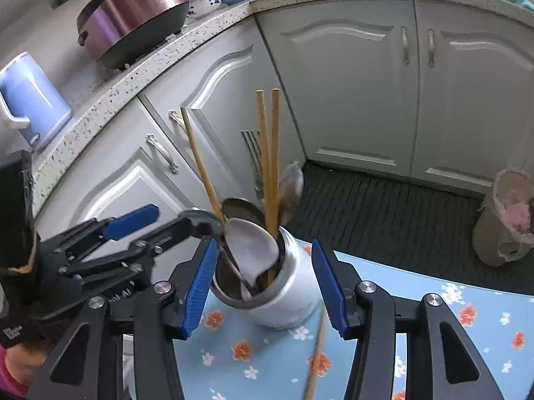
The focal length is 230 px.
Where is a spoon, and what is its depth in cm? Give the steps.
Location: (255, 252)
Endpoints: (225, 224), (269, 268)
Size in the image = √((269 - 225)² + (268 - 224)²) = 62 px
Actual size ≈ 5.4 cm
Distance = focal length · actual size / size in the image = 230 · 5.4 / 62 = 20.0 cm
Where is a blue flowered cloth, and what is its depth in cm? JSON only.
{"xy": [234, 361], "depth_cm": 23.6}
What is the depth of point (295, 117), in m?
0.860
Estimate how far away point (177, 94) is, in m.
0.448
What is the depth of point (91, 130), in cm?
30.0
